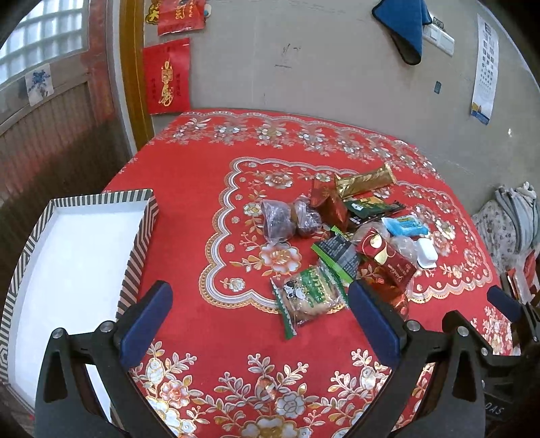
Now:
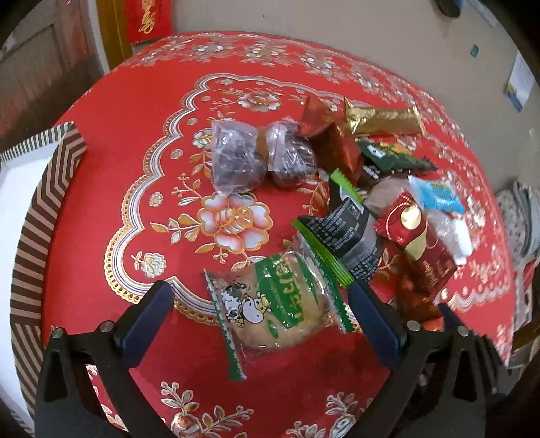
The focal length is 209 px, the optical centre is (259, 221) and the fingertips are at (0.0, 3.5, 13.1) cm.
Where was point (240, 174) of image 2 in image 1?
[283, 231]
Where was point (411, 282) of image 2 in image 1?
[382, 278]
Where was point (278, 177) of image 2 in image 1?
[302, 231]
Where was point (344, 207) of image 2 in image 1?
[337, 236]
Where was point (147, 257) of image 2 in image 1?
[231, 281]
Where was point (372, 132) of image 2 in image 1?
[355, 192]
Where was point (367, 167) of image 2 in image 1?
[352, 218]
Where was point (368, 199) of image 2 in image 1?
[353, 238]
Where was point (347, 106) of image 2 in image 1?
[336, 179]
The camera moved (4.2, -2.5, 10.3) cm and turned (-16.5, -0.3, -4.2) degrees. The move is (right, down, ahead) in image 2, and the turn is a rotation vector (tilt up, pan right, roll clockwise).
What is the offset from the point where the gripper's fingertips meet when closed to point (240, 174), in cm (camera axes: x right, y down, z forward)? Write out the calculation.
Same point in image 1: (283, 231)
Lens distortion: small
With the camera's turn undone = (283, 231) rotated by (16.5, 0.3, 4.2) degrees = (286, 172)
Shift in x = 286 - 240 = 46 px
Pixels from centre = 286 - 259 = 27 px
Depth = (focal length * move right - pixels from centre * move ahead) / shift = (209 * 4.2 - 27 * 10.3) / 46 = (877.8 - 278.1) / 46 = 599.7 / 46 = 13.0 cm
Right of the camera = (x - centre x) * depth / focal length = (240 - 259) * 13.0 / 209 = -1.2 cm
Down from the camera = (y - centre y) * depth / focal length = (174 - 221) * 13.0 / 209 = -2.9 cm
From the fingertips = (right, down, depth) - fingertips = (-1.2, -2.9, 13.0) - (0.0, 3.5, 13.1) = (-1.2, -6.4, -0.1) cm
Between the fingers? no
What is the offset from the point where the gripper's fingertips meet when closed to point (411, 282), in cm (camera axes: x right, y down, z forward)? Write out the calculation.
Same point in image 1: (382, 278)
Lens distortion: too large to triangulate
Depth ~ 11.3 cm
Right of the camera ~ 10.6 cm
Down from the camera ~ 4.3 cm
From the fingertips = (right, down, depth) - fingertips = (10.6, 4.3, 11.3) - (0.0, 3.5, 13.1) = (10.6, 0.8, -1.8) cm
Between the fingers? no
